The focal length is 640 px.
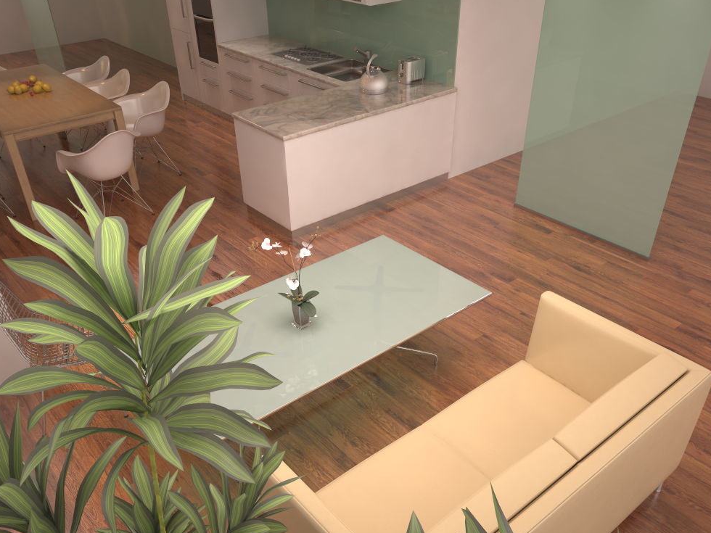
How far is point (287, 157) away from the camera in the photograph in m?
5.07

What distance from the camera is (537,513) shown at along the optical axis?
209cm

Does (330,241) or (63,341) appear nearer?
(63,341)

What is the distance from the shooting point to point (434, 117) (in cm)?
599

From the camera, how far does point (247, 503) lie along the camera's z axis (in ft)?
5.28

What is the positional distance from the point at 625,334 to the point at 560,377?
0.44m

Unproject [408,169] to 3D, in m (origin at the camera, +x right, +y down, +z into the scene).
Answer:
(0.49, -0.89, 6.03)

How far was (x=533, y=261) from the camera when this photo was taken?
5094 millimetres

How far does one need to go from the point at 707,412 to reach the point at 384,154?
3.31 meters

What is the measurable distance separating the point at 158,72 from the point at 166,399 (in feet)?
31.1

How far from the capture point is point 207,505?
1.60 metres

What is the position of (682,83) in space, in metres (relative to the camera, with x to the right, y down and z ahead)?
(2.22, -1.23, 4.49)

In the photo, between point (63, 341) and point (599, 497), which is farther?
point (599, 497)

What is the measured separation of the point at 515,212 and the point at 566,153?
2.32 ft

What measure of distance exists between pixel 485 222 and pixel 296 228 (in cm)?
166

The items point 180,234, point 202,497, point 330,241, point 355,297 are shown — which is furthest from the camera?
point 330,241

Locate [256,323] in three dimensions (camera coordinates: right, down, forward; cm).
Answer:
(-54, 31, 345)

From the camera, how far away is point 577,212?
5453 mm

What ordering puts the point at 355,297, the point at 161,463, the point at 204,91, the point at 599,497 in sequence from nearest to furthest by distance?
the point at 599,497 → the point at 161,463 → the point at 355,297 → the point at 204,91

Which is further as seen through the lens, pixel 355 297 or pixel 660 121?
pixel 660 121

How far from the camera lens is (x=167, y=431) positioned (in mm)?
1314

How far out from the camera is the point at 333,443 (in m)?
3.43

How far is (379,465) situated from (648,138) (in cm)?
340
